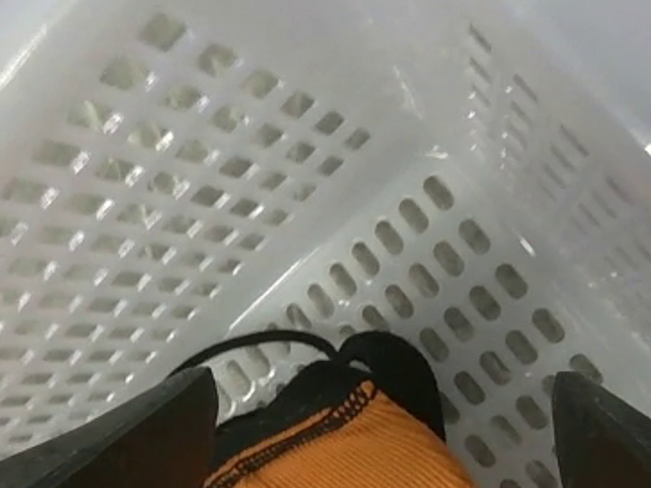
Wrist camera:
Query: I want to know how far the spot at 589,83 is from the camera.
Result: 8.6 cm.
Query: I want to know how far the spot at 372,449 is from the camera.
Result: 17.2 cm.
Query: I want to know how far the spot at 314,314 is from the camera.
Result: 20.8 cm.
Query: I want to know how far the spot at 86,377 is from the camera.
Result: 20.8 cm.
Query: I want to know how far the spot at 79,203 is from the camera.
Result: 14.8 cm.
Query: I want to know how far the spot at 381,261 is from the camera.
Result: 19.9 cm.
